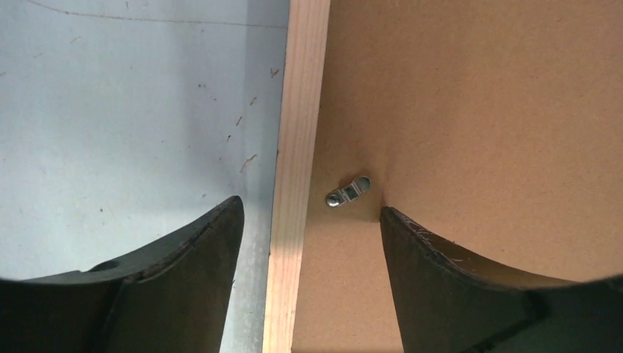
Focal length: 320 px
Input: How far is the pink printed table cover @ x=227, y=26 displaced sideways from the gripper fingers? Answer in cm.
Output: I can't find the pink printed table cover in this picture.
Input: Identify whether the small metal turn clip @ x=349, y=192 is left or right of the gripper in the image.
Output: Right, as far as I can tell.
